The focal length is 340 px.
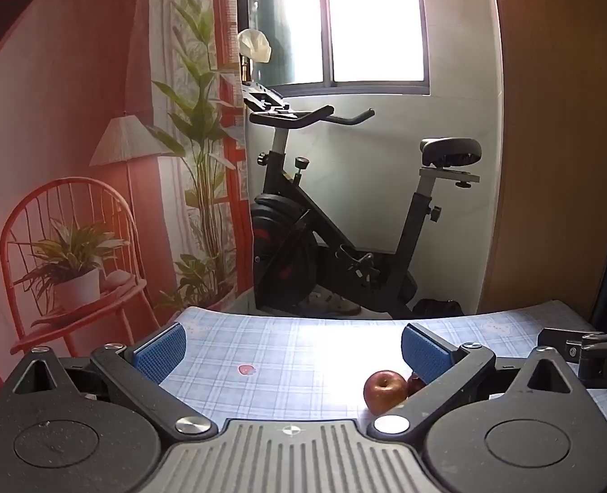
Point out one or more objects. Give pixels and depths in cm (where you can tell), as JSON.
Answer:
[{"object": "apple", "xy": [383, 391], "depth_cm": 40.0}, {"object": "mangosteen", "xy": [415, 383]}, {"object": "cloth", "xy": [277, 346], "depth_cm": 58.0}]

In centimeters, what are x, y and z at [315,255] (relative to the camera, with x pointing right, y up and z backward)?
(4.9, -3.6, -133.8)

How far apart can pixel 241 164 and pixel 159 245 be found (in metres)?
0.43

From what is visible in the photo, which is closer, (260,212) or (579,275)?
(579,275)

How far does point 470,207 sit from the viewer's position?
4.081 feet

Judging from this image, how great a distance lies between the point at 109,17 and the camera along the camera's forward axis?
617 millimetres

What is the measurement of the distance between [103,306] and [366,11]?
5.182 ft

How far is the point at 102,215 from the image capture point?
2.493 ft

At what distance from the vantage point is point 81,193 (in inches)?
27.28

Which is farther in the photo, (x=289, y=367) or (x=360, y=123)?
(x=360, y=123)

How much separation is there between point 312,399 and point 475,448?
17.66 inches

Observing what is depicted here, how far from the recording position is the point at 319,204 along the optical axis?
5.087 ft

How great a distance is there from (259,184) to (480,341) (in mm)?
1127

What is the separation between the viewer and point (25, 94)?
49.7 cm

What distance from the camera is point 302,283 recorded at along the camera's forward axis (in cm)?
139.8

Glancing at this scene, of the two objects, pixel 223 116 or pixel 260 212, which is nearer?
pixel 223 116

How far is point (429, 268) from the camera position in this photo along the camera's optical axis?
1408mm

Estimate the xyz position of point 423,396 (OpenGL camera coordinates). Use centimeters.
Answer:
(2.9, -3.6, -7.2)
